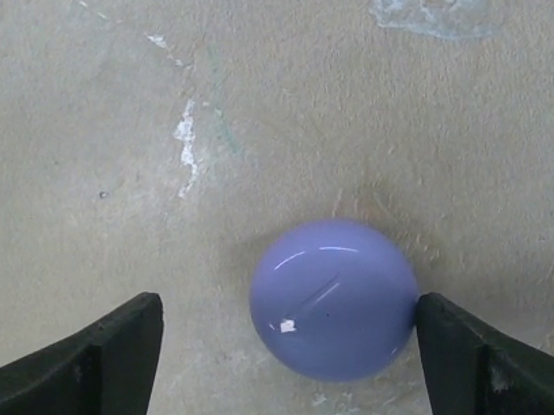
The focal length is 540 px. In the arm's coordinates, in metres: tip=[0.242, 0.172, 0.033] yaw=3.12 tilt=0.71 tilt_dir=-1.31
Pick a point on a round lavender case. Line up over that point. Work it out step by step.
Round lavender case: pixel (333, 286)
Going straight down, the gripper lands at: (289, 305)
Offset right in the picture ≈ 0.012 m
Offset up in the picture ≈ 0.006 m
Picture right, in the arm's axes = (cos(yaw), sin(yaw)) = (cos(3.12), sin(3.12)) = (-1.000, 0.022)
Picture up, in the arm's axes = (-sin(yaw), cos(yaw)) = (-0.022, -1.000)
Move = offset right × picture right + offset up × picture up = 0.012 × (-1.000, 0.022) + 0.006 × (-0.022, -1.000) = (-0.012, -0.006) m
Goal = tip + move = (0.242, 0.172) + (-0.012, -0.006) = (0.230, 0.166) m
Length of the move = √((-0.012)² + (-0.006)²) = 0.013 m
Lined up before the move (within 0.02 m)? 0.013 < 0.02, so yes
